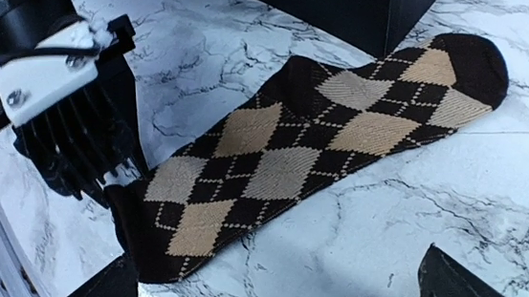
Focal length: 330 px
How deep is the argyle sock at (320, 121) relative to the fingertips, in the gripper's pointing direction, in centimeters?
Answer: 12.4 cm.
